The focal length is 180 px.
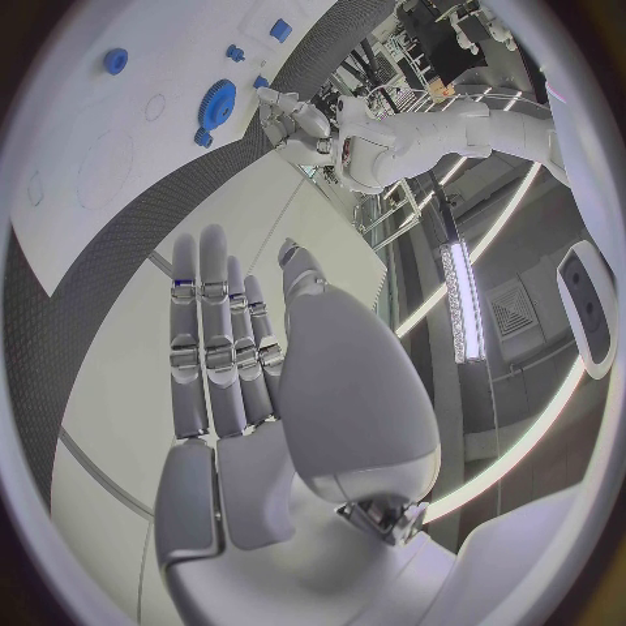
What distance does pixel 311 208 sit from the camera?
128.5 centimetres

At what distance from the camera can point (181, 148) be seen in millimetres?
156

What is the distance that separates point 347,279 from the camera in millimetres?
1465

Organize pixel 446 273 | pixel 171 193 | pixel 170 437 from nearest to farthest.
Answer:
pixel 171 193, pixel 446 273, pixel 170 437

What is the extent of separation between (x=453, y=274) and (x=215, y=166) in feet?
2.62

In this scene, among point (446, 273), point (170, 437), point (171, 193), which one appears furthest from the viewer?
point (170, 437)

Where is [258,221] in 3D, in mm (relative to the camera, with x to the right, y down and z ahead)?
(-340, -521, 1156)

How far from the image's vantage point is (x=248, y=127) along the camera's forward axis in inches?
10.94

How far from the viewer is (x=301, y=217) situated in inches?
50.08

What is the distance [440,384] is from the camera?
199.8 centimetres

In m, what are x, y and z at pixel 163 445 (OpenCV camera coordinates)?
(-0.961, 0.709, 0.826)

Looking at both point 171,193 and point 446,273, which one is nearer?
point 171,193

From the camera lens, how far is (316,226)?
4.322 ft

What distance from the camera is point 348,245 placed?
4.707 ft

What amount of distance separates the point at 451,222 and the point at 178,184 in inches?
34.52

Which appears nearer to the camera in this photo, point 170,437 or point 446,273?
point 446,273

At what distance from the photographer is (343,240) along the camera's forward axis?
1.41 m

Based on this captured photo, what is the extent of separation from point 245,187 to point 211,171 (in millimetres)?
940

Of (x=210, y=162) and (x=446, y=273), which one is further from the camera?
(x=446, y=273)

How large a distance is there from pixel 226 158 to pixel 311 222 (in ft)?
3.49

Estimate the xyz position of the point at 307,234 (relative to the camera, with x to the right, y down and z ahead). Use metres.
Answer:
(-0.001, -0.485, 1.301)

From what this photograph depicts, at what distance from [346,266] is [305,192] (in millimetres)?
587

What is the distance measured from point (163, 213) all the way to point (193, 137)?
4.55 inches
